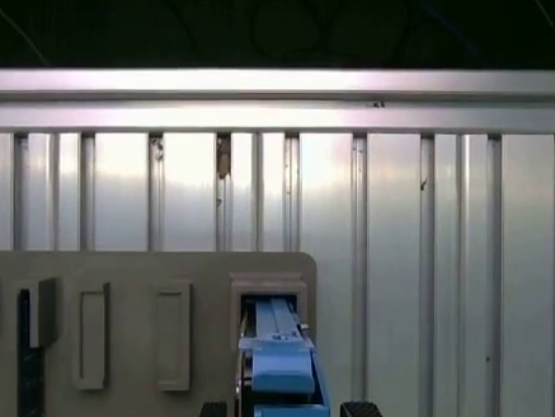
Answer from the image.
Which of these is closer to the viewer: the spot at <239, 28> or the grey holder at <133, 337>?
the grey holder at <133, 337>
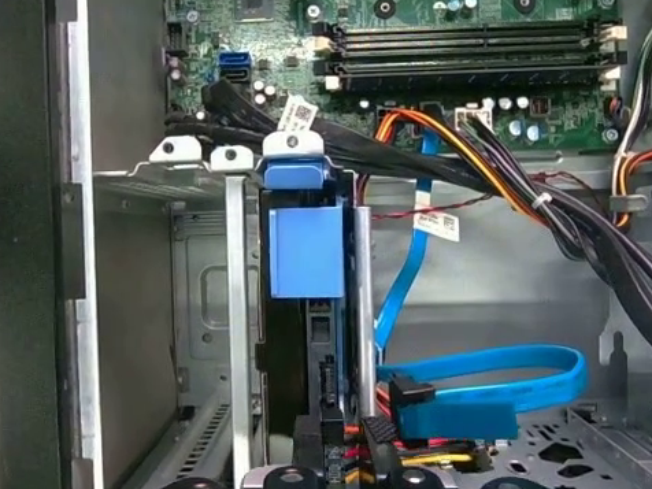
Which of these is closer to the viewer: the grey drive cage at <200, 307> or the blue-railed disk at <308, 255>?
the blue-railed disk
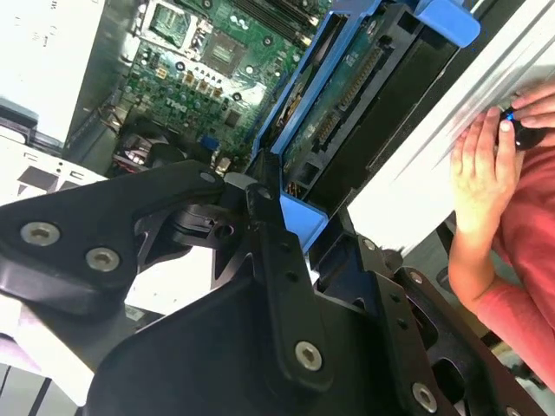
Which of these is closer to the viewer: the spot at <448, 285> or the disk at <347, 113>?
the disk at <347, 113>
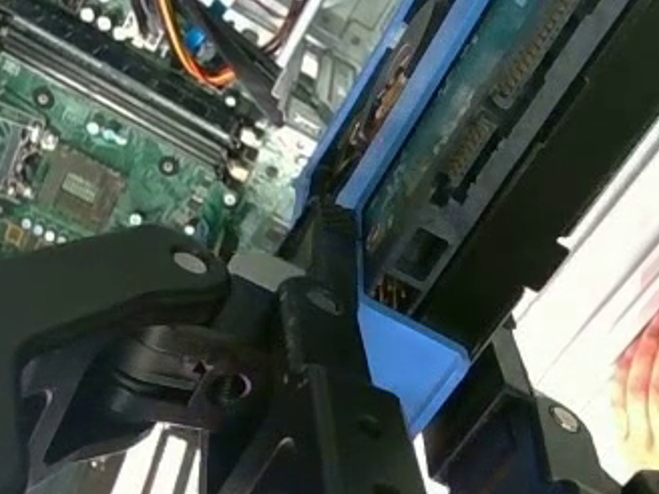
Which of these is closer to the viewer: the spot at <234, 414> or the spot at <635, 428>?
the spot at <234, 414>
